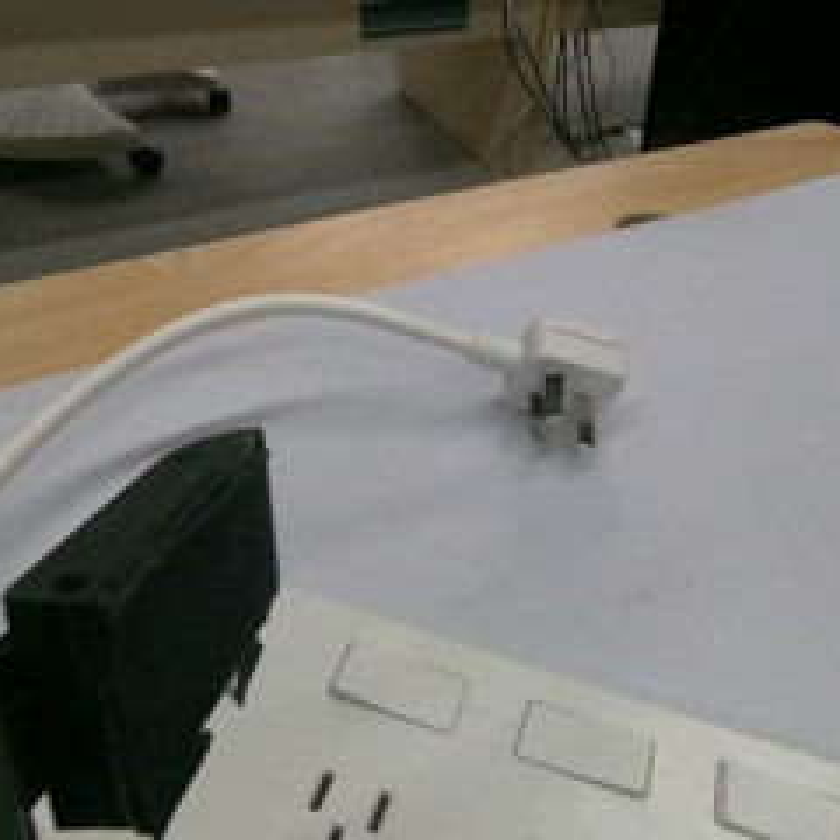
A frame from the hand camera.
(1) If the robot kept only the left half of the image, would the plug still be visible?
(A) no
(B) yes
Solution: A
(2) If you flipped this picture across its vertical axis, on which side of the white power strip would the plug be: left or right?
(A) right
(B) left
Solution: B
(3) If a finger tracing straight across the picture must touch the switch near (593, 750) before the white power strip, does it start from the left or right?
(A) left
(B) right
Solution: B
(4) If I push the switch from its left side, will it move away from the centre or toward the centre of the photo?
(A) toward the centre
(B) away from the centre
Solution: B
